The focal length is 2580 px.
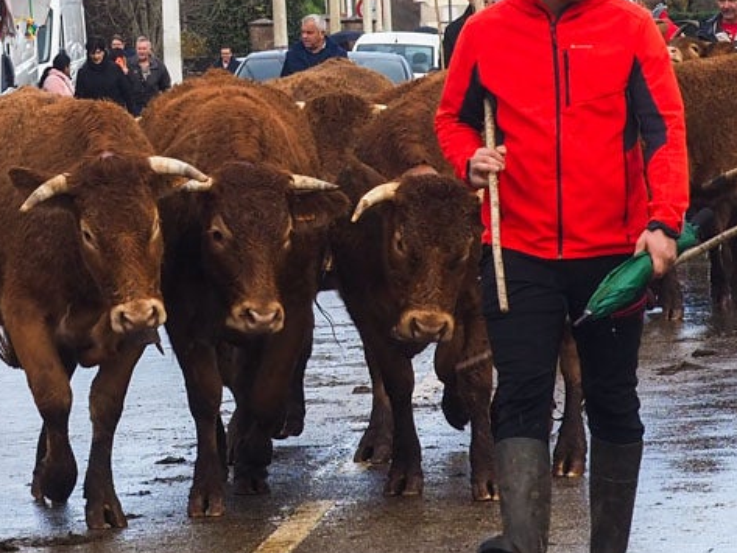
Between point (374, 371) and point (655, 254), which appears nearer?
point (655, 254)

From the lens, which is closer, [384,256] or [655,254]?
[655,254]

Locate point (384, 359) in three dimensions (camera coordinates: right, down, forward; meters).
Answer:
(0.06, 0.35, 11.00)

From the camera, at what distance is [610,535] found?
8.34 m

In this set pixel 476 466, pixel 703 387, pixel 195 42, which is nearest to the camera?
pixel 476 466

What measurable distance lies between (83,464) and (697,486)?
9.93ft

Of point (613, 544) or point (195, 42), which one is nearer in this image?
point (613, 544)

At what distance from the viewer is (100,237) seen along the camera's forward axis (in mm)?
10594

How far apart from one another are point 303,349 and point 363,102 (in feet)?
9.16

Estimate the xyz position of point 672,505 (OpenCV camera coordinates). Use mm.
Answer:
(1162, 877, 10065)

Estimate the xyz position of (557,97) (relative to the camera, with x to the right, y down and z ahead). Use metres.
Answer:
(0.59, -0.56, 8.17)

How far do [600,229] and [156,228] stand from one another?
297 centimetres

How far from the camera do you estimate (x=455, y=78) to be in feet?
27.5

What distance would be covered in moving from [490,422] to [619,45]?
2.90m

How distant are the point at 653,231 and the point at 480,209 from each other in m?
3.00

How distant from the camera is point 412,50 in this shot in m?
38.5

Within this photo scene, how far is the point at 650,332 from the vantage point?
16.4m

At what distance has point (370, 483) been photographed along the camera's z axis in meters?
11.2

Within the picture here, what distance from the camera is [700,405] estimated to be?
12867 millimetres

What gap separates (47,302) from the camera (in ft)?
35.6

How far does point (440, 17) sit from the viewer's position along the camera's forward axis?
70.3m

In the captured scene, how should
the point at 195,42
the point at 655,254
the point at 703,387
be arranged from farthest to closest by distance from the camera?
the point at 195,42 > the point at 703,387 > the point at 655,254

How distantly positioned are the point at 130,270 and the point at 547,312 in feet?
9.28
